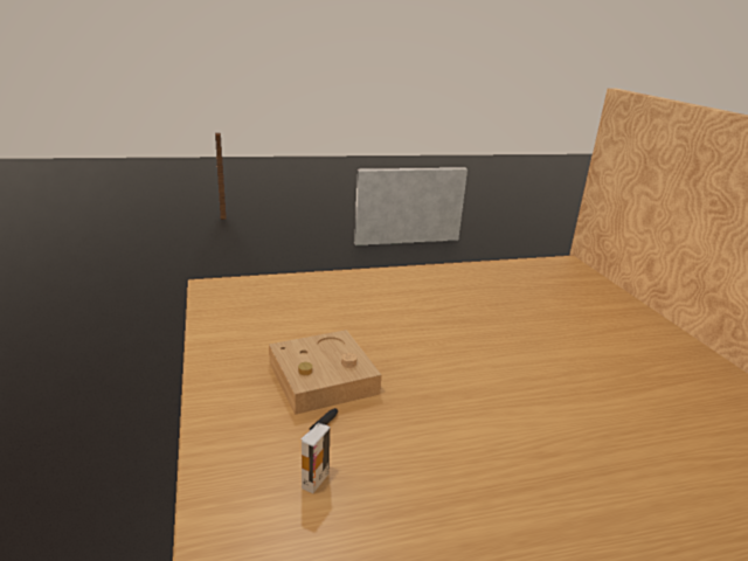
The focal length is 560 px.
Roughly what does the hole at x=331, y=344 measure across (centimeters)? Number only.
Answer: 3.5
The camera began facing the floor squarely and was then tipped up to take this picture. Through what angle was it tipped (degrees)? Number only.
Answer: 65
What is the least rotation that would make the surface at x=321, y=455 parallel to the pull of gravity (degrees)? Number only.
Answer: 0
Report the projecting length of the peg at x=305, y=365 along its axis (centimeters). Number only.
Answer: 0.8
